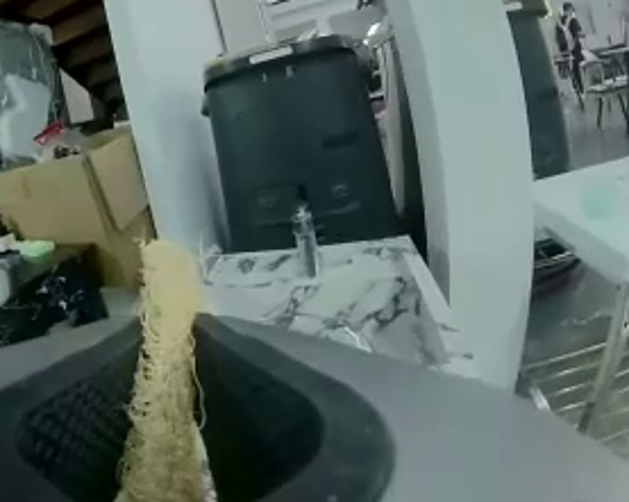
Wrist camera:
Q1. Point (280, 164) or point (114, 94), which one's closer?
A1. Point (280, 164).

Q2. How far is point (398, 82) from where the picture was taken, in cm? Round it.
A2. 124 cm.

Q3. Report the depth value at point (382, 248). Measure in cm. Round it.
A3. 82 cm.

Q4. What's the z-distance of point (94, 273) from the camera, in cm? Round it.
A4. 93 cm.

